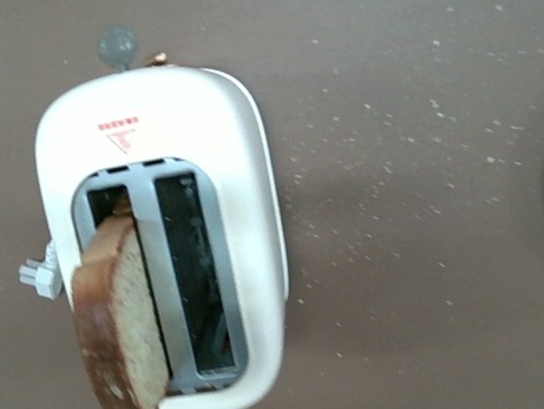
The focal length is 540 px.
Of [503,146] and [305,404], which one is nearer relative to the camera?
[503,146]

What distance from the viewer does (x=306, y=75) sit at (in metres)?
0.449

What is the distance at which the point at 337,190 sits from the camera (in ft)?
1.535

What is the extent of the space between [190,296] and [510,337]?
0.316m

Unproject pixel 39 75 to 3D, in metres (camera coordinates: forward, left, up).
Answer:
(0.451, 0.200, 0.111)

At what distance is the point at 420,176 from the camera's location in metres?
0.464

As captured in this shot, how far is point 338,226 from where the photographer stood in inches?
18.67

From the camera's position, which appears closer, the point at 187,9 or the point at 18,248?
the point at 187,9

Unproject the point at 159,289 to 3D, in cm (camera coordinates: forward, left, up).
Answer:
(32.2, 6.9, -5.2)

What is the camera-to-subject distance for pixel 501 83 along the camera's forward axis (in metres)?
0.449

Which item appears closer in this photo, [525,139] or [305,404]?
[525,139]

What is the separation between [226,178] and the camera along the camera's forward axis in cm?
30.4

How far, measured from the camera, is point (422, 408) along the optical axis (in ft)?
1.667

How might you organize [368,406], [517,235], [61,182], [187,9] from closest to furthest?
[61,182] < [187,9] < [517,235] < [368,406]

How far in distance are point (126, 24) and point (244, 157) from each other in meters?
0.208

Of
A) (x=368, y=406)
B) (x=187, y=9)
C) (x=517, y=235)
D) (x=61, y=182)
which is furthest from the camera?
(x=368, y=406)

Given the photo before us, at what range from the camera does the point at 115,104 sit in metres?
0.295

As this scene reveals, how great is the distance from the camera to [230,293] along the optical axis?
0.317 metres

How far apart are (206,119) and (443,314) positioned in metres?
0.305

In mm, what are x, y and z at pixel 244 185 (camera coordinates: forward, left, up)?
(309, 16, 11)

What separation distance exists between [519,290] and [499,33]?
8.47 inches

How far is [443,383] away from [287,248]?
0.195 meters

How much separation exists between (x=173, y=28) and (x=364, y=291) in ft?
0.916
